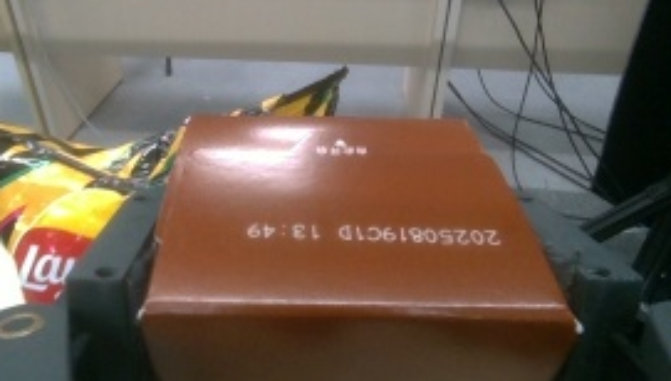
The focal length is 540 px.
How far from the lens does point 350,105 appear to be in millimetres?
1932

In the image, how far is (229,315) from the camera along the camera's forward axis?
60 millimetres

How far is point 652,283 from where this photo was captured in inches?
47.03

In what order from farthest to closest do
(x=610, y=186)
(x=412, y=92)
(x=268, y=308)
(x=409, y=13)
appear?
(x=412, y=92) → (x=409, y=13) → (x=610, y=186) → (x=268, y=308)

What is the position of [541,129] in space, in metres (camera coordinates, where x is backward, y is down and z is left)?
(-1.822, -0.197, -0.660)

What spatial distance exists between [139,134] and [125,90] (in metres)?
0.359

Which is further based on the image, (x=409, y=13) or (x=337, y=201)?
(x=409, y=13)

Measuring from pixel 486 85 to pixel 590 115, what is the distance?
35.0 centimetres

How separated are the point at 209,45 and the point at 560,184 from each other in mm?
1053

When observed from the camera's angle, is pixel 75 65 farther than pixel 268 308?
Yes

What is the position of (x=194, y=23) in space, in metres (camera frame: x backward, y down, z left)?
(-1.392, -0.443, 0.375)

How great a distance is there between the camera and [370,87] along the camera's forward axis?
80.24 inches

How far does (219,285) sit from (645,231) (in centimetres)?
138.8

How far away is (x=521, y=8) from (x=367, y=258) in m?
1.402

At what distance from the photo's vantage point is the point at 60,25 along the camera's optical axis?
140.2 cm

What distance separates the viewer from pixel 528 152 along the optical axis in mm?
1710

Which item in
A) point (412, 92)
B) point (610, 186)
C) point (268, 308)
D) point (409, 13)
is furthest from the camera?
point (412, 92)

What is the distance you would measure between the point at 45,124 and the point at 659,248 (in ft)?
5.328

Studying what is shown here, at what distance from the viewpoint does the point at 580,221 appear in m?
1.449

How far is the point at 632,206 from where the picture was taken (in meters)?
1.153

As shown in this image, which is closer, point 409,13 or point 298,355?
point 298,355

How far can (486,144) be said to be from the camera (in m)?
1.735

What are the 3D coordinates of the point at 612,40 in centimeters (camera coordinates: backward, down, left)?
(-136.9, -36.3, -66.5)
